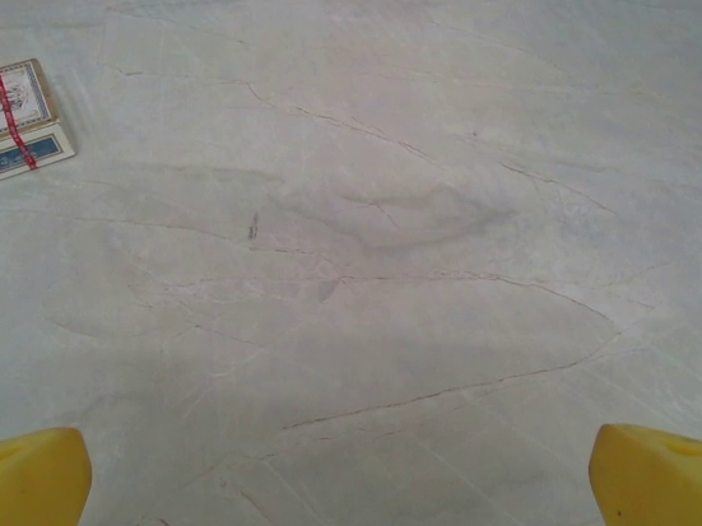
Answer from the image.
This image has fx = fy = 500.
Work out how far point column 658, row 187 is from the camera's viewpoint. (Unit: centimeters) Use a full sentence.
Point column 658, row 187 lies at roughly 22 centimetres from the camera.
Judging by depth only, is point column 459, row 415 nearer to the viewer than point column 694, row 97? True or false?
True
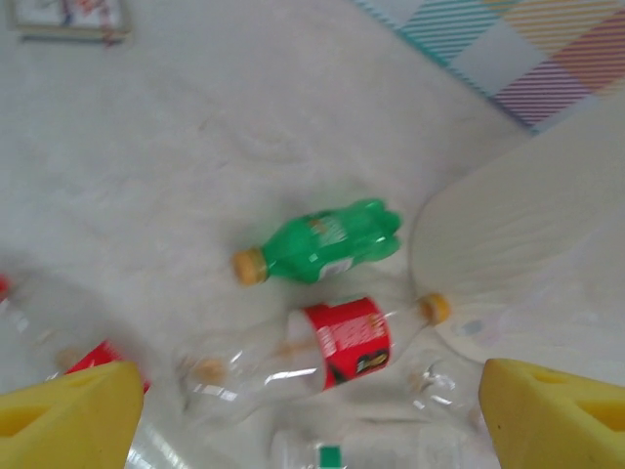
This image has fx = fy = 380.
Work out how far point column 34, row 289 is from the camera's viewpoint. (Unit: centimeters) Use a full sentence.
Point column 34, row 289 lies at roughly 29 centimetres from the camera.
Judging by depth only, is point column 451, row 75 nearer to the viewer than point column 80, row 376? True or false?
False
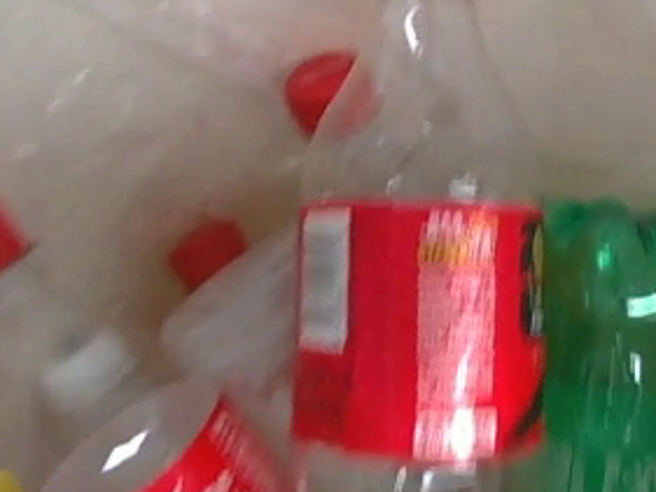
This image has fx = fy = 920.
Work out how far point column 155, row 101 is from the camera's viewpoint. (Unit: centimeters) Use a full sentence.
Point column 155, row 101 lies at roughly 31 centimetres from the camera.
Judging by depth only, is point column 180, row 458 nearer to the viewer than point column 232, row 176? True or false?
True
